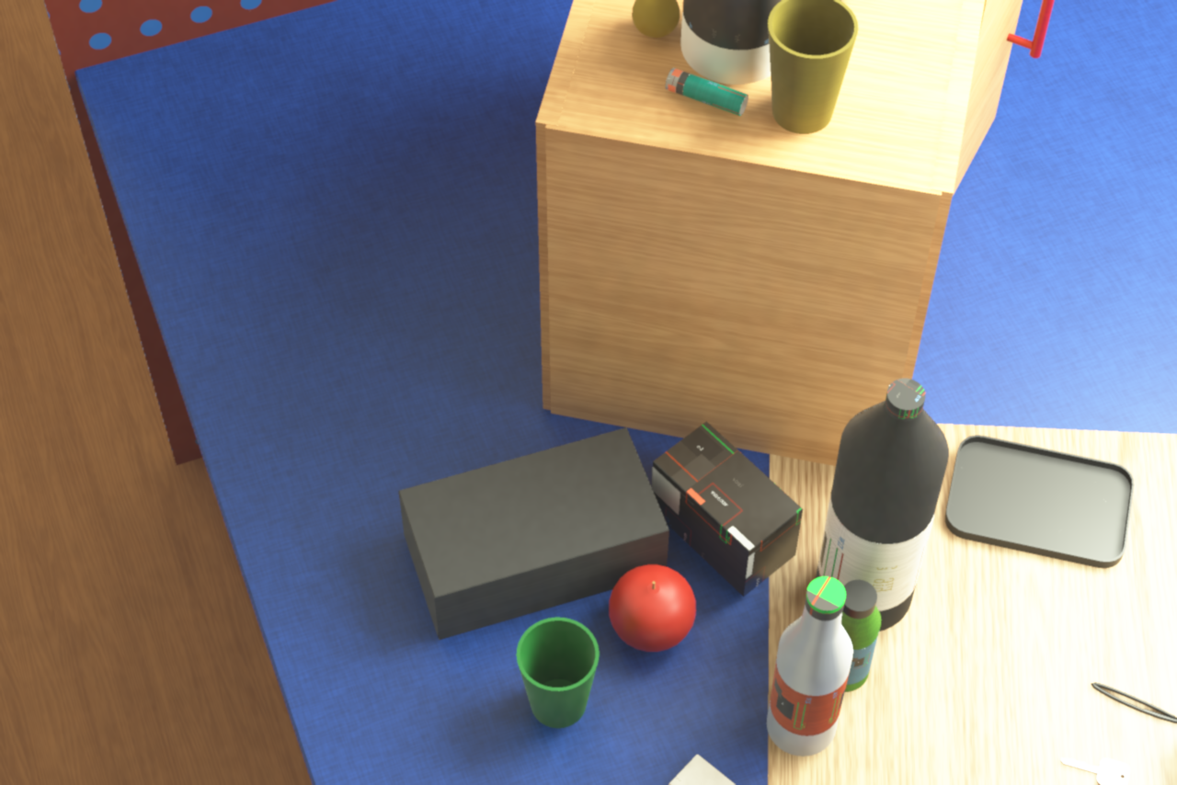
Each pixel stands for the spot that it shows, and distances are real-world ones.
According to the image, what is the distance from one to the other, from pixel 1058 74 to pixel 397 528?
2.869ft

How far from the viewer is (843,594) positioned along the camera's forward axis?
1.692 m

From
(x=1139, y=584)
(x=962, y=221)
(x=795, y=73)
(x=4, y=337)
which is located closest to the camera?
(x=795, y=73)

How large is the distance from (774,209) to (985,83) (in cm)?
46.3

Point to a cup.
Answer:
(557,665)

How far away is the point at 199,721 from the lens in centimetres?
273.3

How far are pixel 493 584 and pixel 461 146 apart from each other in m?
0.564

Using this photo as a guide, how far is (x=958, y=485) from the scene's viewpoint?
201.7cm

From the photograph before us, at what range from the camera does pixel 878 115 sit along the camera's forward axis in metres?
1.738

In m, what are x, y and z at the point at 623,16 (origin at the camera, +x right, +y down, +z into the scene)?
(0.029, -0.310, 1.798)

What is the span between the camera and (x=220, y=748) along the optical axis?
2711mm

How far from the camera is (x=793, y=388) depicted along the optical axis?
194.5cm

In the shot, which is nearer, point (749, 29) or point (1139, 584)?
point (749, 29)

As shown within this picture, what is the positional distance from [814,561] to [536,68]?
655 millimetres

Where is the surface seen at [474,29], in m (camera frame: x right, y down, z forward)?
(-0.122, -0.390, 2.346)

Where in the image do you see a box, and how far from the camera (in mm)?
[725,508], 1910 mm

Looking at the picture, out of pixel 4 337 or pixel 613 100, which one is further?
pixel 4 337

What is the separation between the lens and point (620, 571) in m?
1.935

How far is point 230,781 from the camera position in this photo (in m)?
2.686
